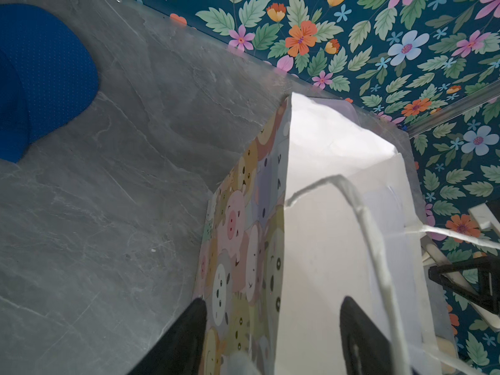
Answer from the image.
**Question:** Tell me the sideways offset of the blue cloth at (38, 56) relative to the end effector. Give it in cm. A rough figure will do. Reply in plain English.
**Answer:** Just about 30 cm left.

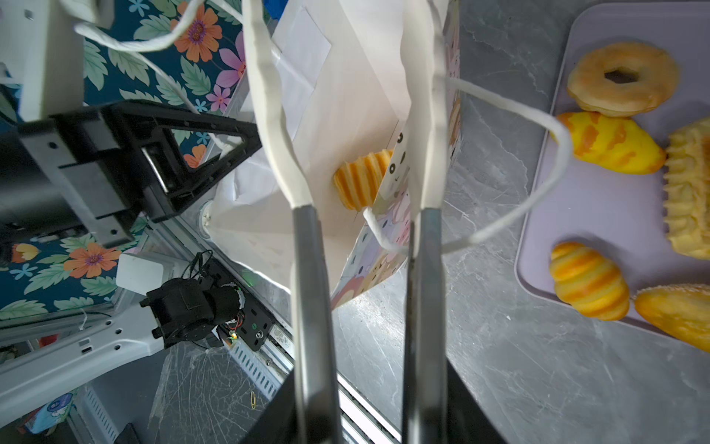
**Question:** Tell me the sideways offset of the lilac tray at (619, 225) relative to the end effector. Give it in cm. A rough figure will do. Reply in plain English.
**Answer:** Just about 32 cm right.

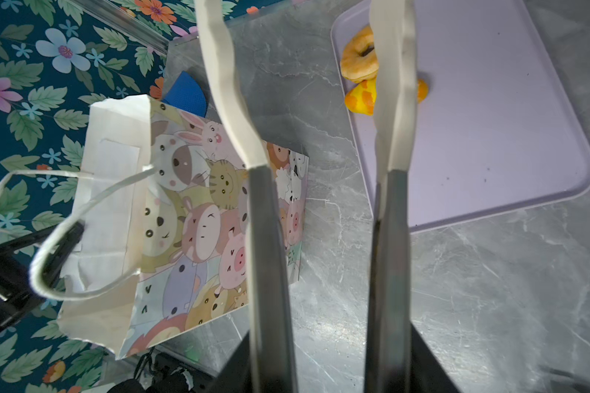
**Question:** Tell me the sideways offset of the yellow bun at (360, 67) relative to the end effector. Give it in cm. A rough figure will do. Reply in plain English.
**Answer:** Just about 5 cm right.

